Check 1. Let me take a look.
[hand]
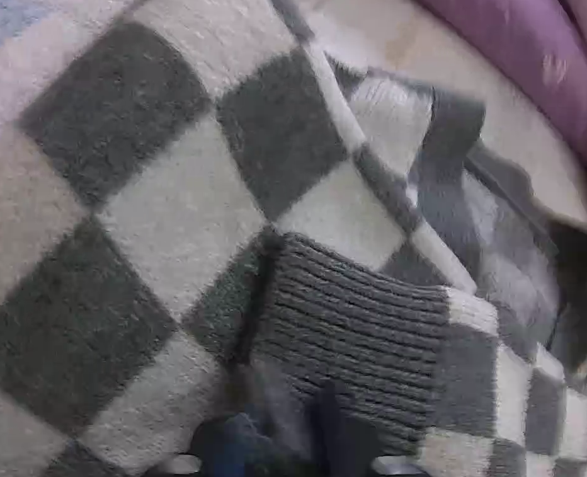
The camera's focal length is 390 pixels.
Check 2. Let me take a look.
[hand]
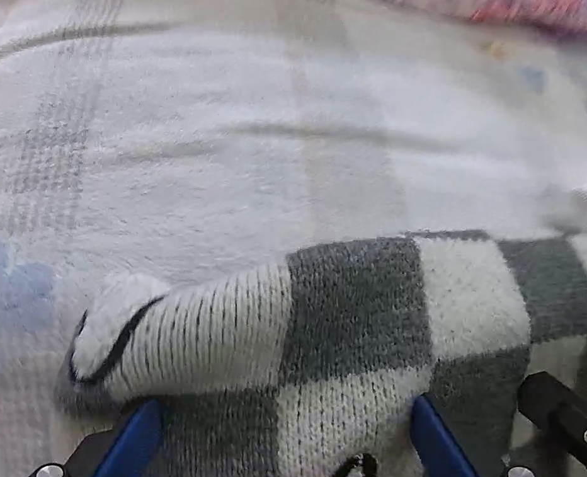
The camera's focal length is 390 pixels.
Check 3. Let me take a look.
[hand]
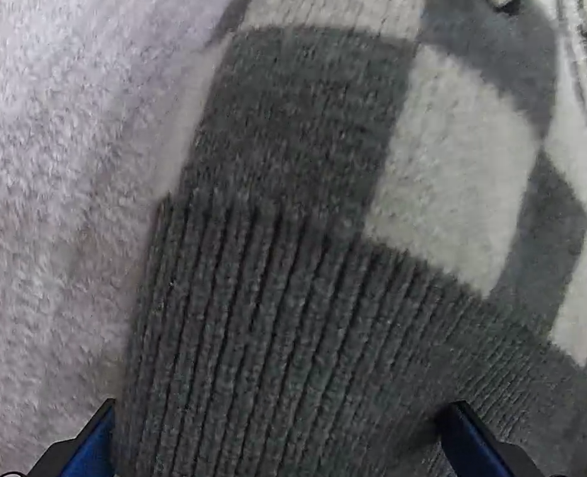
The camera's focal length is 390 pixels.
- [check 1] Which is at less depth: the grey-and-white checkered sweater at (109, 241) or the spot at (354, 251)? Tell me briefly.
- Looks like the grey-and-white checkered sweater at (109, 241).
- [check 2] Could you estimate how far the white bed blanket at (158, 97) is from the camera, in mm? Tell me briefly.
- Its depth is about 187 millimeters.
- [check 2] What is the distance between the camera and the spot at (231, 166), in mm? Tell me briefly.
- Looks like 181 millimeters.
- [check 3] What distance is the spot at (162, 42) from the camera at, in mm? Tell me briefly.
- Roughly 111 millimeters.
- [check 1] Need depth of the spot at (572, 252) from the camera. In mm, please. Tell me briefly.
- The camera is 240 millimeters from the spot at (572, 252).
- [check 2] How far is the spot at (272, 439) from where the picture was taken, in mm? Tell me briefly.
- It's 113 millimeters away.
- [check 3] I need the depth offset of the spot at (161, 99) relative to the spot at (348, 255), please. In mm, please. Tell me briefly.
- 36 millimeters.
